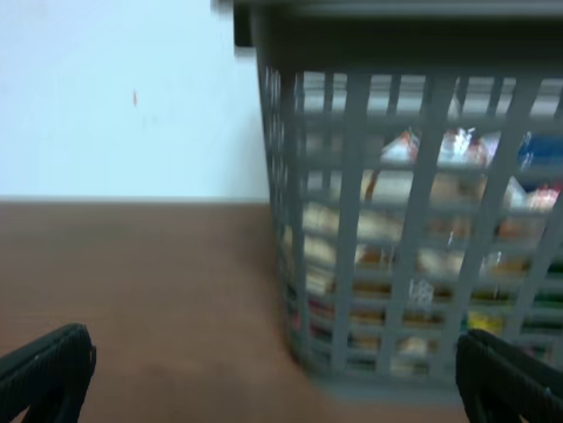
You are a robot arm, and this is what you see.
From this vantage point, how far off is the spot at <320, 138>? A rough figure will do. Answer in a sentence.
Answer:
That's 19 cm.
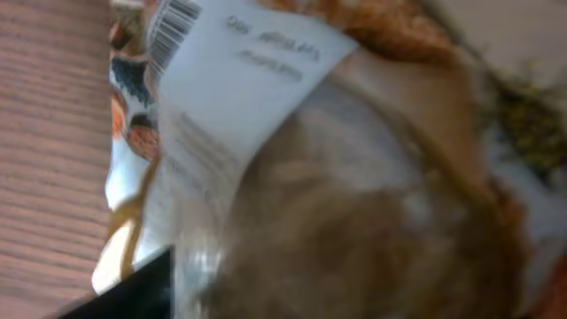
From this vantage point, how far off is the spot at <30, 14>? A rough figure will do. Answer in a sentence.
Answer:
That's 8 cm.
